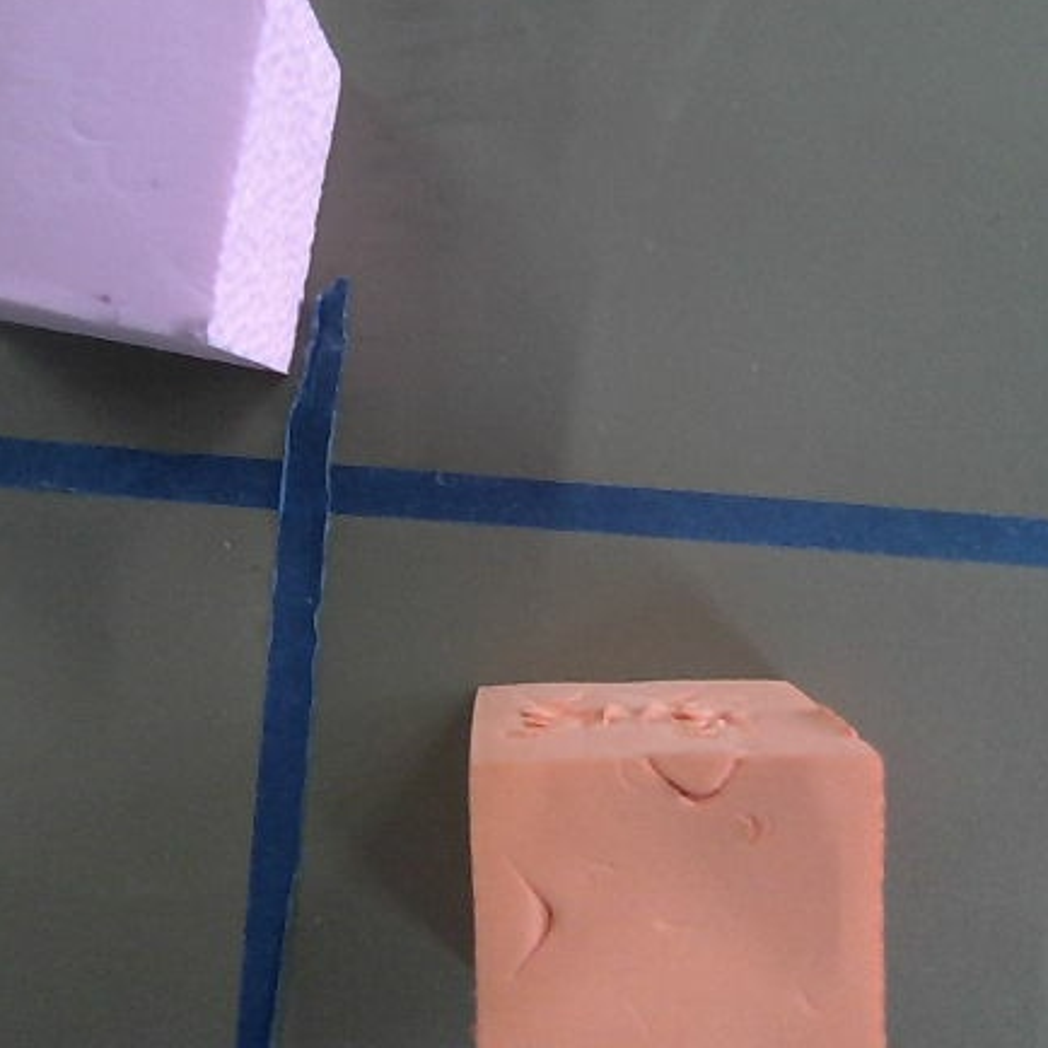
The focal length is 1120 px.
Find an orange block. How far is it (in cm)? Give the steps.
Pixel: (677, 836)
Edges: (474, 864), (882, 864)
Span in the image = 882 - 474 = 408 px
Real span ≈ 5.9 cm
Depth = focal length × real span / span in the image = 1120 × 5.9 / 408 = 16.2 cm
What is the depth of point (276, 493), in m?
0.22
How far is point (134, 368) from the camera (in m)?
0.22
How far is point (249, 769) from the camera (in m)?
0.22
